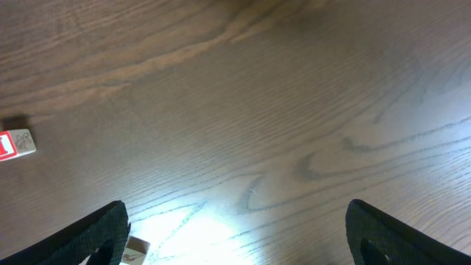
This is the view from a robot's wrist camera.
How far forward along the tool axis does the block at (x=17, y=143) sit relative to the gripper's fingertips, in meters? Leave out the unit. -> 0.167
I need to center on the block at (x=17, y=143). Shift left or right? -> left
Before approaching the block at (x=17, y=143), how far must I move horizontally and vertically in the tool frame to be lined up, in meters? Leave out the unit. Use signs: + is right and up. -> (-0.248, -0.053)
